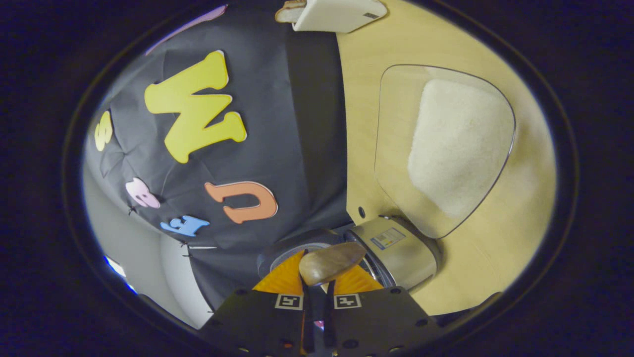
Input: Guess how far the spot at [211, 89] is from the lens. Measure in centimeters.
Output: Roughly 29.1 cm.
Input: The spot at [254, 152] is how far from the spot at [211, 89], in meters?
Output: Roughly 0.285 m.
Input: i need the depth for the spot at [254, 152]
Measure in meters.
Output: Roughly 0.507 m.
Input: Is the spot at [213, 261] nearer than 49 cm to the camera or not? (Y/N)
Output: N.
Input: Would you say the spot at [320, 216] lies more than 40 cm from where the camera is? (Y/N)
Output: Y.
